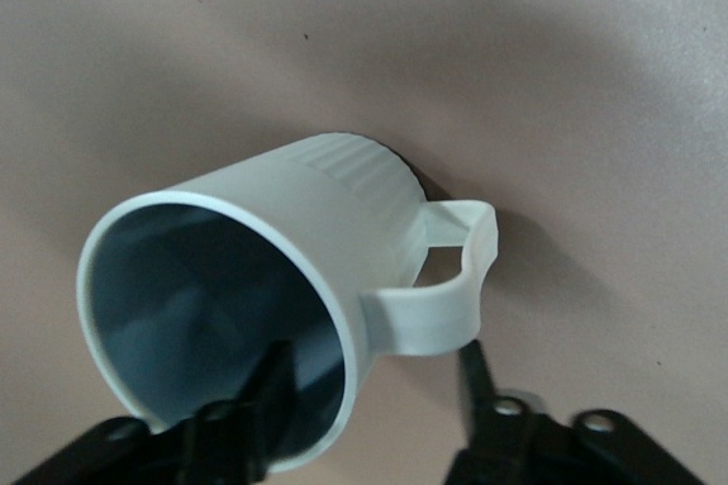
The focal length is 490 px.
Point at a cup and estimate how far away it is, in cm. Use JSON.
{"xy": [299, 243], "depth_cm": 11.1}
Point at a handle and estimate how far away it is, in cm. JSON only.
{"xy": [423, 321], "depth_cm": 11.8}
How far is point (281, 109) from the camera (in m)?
0.20
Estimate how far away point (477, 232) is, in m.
0.15
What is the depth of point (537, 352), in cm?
20.1
